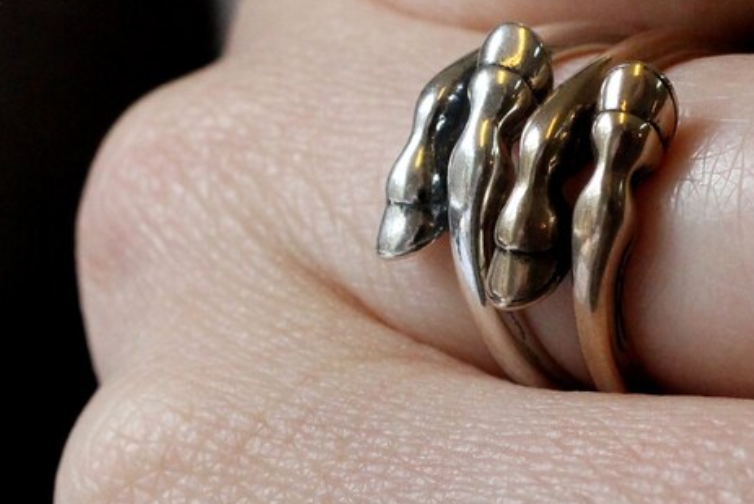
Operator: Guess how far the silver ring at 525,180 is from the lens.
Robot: about 12.6 cm
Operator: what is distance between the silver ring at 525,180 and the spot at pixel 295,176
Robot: about 2.8 cm
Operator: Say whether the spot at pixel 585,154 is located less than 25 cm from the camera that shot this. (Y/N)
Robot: Y
